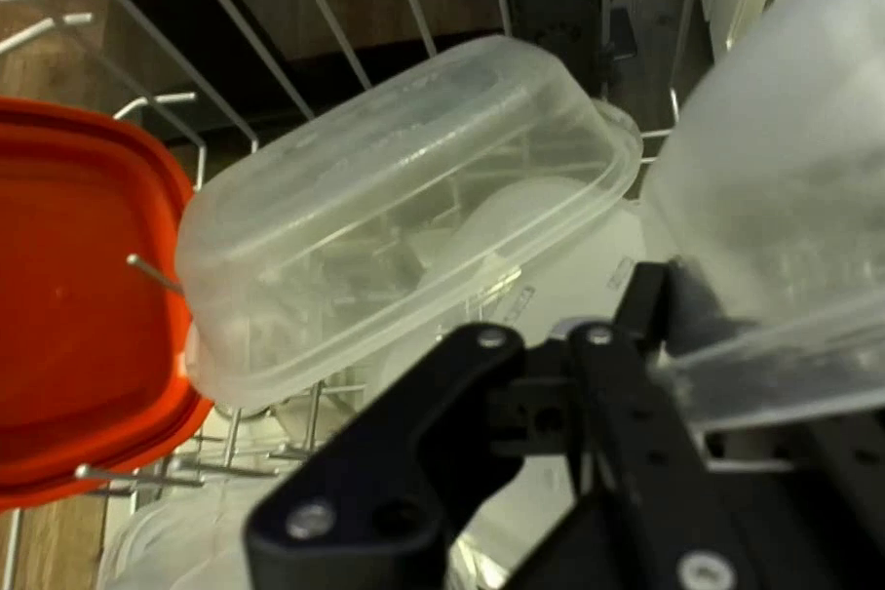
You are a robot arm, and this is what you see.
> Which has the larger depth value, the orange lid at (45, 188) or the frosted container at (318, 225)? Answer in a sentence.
Of the orange lid at (45, 188) and the frosted container at (318, 225), the one farther from the camera is the orange lid.
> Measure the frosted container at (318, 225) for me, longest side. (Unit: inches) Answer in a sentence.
In the real world, the longest dimension of the frosted container at (318, 225) is about 7.0 inches.
